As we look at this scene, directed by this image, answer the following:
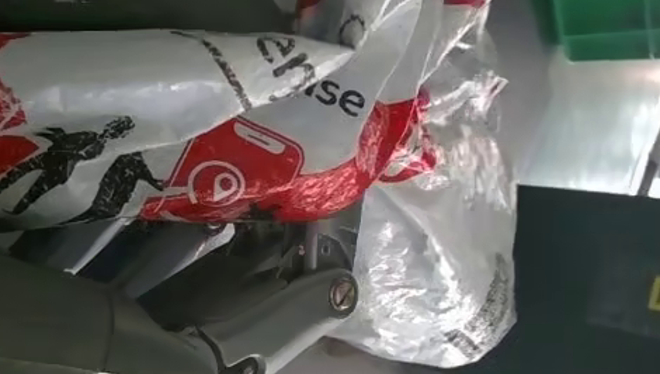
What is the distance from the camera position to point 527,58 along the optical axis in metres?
0.51

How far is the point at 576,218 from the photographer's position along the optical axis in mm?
381

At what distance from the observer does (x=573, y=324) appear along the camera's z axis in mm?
338

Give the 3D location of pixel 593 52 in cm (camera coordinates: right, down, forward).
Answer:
(25.6, -13.1, 59.5)

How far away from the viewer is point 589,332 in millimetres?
332

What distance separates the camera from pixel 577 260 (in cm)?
36.3

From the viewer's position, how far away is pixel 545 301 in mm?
355

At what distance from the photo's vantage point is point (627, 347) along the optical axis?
0.32 metres

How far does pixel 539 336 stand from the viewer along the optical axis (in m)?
0.34

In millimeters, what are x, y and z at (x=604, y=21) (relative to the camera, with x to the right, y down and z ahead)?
(257, -155, 572)

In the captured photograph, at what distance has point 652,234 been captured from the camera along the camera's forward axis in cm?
35.4
